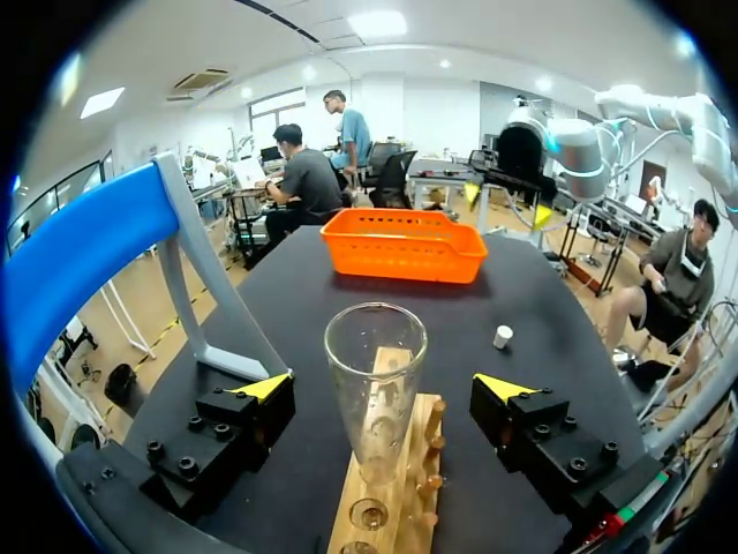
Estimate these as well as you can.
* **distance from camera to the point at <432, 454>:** 0.15 meters
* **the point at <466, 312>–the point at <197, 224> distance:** 0.37 meters
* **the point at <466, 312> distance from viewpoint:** 0.37 meters
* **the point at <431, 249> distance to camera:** 0.39 meters
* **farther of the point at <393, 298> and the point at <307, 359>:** The point at <393, 298>
